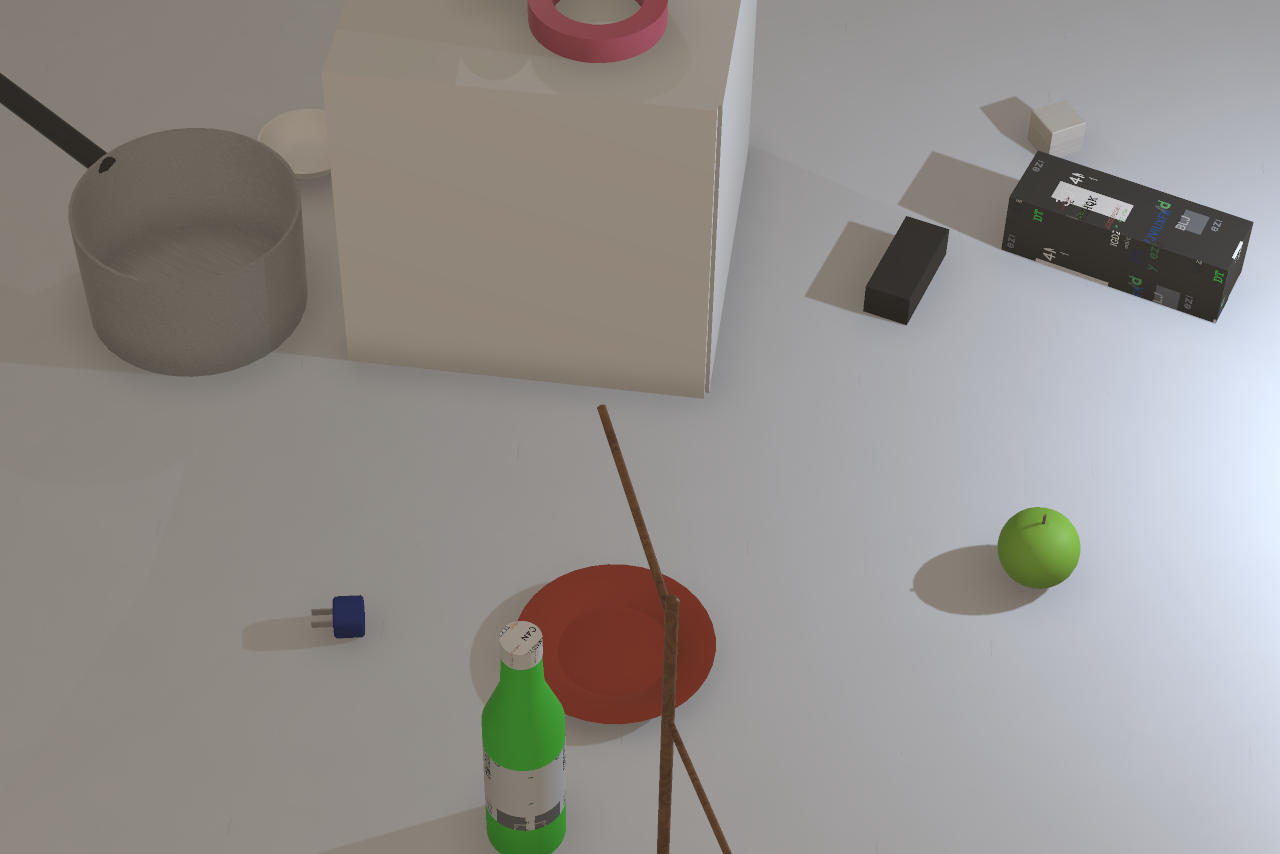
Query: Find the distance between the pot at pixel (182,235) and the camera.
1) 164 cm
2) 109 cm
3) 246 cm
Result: 3
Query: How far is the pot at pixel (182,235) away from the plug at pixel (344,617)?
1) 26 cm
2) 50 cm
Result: 2
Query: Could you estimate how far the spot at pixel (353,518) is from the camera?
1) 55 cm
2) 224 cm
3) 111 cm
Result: 2
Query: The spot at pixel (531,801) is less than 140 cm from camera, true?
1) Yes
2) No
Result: 2
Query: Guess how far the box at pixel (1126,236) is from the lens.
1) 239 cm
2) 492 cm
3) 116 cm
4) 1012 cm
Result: 1
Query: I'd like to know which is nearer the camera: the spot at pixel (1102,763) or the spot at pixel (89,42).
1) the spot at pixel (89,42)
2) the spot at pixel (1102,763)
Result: 2
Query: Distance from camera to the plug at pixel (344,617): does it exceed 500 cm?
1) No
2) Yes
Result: 1
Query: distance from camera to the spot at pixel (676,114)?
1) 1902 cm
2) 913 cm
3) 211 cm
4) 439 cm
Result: 3
